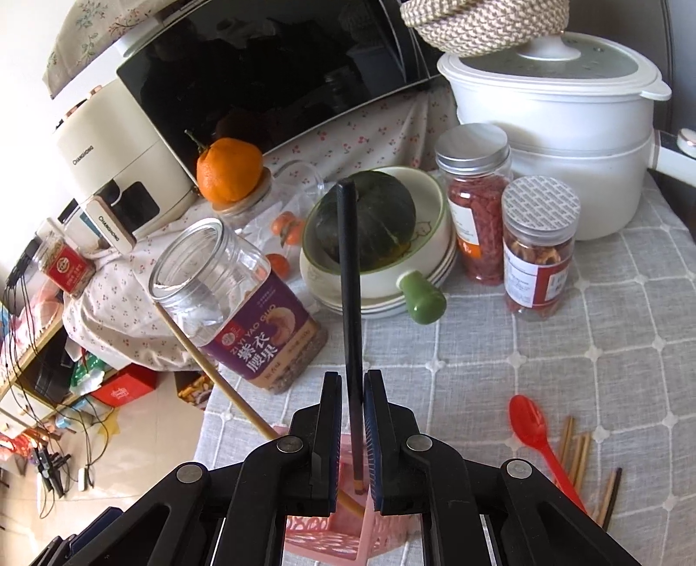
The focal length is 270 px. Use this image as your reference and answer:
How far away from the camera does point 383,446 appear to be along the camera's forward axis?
74mm

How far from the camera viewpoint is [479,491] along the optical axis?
0.200 feet

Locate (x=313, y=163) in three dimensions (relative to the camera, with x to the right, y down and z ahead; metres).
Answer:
(-0.056, -0.208, 0.483)

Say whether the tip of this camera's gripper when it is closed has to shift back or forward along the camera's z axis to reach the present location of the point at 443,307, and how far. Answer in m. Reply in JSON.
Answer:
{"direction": "forward", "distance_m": 0.115}

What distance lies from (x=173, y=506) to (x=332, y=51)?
471 mm

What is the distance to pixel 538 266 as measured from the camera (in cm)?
19.9

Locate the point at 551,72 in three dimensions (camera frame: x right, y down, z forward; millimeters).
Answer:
(169, -183, 177)

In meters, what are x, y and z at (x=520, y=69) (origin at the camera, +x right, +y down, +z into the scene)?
(0.149, -0.193, 0.195)

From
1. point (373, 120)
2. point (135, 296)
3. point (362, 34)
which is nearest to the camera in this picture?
point (362, 34)

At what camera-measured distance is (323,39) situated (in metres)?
0.323

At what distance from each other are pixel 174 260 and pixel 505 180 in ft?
0.916

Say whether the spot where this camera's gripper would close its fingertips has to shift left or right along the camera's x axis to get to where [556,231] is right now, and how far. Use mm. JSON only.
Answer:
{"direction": "right", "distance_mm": 132}

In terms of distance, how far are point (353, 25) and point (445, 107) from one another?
8.64 inches

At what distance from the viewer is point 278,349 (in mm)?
292

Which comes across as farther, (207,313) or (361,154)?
(361,154)

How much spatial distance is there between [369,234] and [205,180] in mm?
190

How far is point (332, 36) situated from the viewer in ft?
1.056

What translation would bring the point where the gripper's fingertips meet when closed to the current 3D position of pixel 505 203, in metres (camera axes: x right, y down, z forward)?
(0.106, -0.098, 0.065)

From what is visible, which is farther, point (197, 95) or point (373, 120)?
point (373, 120)

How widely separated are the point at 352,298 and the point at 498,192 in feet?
0.572

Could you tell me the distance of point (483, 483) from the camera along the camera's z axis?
0.063m

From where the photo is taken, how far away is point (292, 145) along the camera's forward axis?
45.4cm

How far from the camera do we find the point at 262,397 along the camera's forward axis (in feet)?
1.058

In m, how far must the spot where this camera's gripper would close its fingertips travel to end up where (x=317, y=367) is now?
0.198

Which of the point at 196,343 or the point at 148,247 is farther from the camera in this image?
the point at 148,247

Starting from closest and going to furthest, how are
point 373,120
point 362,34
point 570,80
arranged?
point 570,80, point 362,34, point 373,120

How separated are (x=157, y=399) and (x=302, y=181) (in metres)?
0.815
